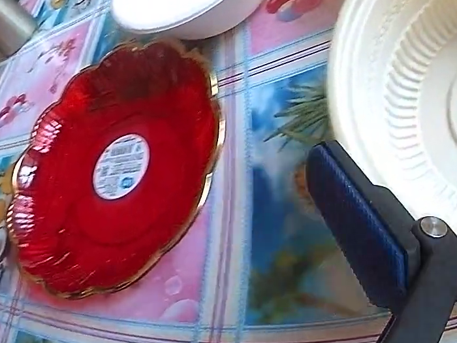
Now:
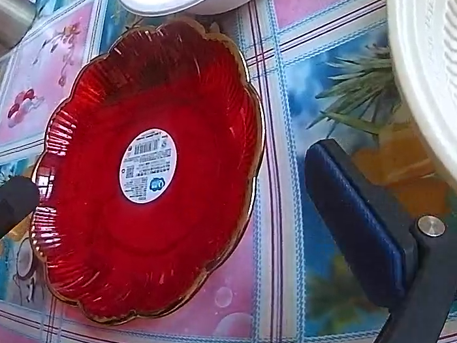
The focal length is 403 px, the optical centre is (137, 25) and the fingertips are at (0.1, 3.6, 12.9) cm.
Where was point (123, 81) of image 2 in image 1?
[108, 90]
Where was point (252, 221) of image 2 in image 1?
[205, 220]
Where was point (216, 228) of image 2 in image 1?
[172, 225]
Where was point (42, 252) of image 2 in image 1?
[15, 235]
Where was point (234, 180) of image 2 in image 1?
[193, 183]
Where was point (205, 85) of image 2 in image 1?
[179, 99]
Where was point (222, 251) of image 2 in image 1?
[173, 236]
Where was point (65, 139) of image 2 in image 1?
[50, 138]
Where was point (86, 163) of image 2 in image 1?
[67, 160]
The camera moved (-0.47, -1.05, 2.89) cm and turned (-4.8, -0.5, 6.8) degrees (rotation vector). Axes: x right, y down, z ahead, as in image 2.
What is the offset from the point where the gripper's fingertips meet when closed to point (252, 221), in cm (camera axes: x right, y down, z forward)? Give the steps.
Match in image 1: (205, 220)
Lens distortion: too large to triangulate
Depth ≈ 15.3 cm
Right of the camera ≈ 4.9 cm
Down from the camera ≈ 8.4 cm
Offset = (right, down, depth) - fingertips = (4.9, 8.4, 15.3) - (0.1, 3.6, 12.9) = (4.8, 4.8, 2.4) cm
Between the fingers? no
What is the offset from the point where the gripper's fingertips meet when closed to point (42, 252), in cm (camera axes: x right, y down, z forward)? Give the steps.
Match in image 1: (15, 235)
Lens distortion: noticeable, but triangulation still works here
Corrected for the turn = (15, 235) rotated by (4.8, 0.5, -6.8) degrees = (46, 205)
Shift in y = 205 - 252 = -47 px
Pixels from centre = 205 - 25 = 180 px
Depth = (focal length * move down - pixels from centre * move ahead) / shift = (403 * (-1.05) - 180 * 2.89) / (-47) = (-423.15 - 520.2) / (-47) = -943.35 / (-47) = 20.1 cm
Right of the camera ≈ -5.5 cm
Down from the camera ≈ 13.1 cm
Offset = (right, down, depth) - fingertips = (-5.5, 13.1, 20.1) - (0.1, 3.6, 12.9) = (-5.6, 9.5, 7.2) cm
Between the fingers? no
